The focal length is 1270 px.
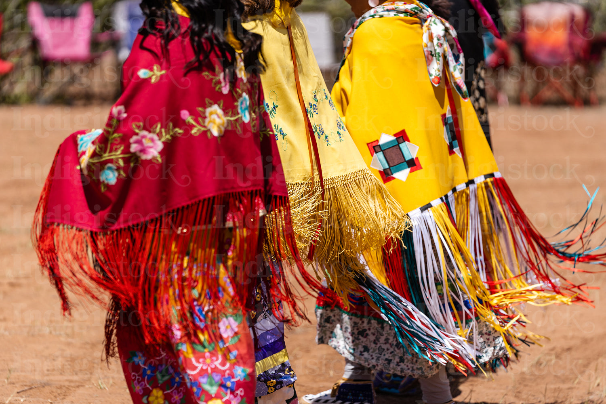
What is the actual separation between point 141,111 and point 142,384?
69 centimetres

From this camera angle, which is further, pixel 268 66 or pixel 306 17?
pixel 306 17

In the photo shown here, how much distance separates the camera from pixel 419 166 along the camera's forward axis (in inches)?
162

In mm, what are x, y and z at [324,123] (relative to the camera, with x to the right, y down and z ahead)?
(60, -216, 3512)

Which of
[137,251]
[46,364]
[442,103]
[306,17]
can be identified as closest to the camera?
[137,251]

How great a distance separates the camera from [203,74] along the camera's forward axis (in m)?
2.80

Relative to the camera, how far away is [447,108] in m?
4.30

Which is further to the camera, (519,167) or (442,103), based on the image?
(519,167)

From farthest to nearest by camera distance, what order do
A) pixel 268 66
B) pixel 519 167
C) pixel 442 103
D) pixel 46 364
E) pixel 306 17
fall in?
pixel 306 17
pixel 519 167
pixel 46 364
pixel 442 103
pixel 268 66

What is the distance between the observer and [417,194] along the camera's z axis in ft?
13.4

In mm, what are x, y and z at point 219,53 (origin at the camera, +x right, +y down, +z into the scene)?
(-186, -331, 2838)

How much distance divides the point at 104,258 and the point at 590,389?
3030 mm

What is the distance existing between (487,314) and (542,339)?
237cm

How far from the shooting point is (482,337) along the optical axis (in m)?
4.45

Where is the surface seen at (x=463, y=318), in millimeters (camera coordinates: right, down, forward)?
(548, 398, 4336)

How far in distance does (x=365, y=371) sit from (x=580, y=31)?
2050 cm

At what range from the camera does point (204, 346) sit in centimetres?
284

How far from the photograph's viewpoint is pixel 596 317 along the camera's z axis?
23.0 ft

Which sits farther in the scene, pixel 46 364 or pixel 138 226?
pixel 46 364

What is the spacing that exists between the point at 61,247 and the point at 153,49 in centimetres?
48

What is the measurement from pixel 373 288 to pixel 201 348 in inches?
44.6

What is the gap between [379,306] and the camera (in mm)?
3896

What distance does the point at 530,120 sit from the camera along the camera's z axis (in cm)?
2170
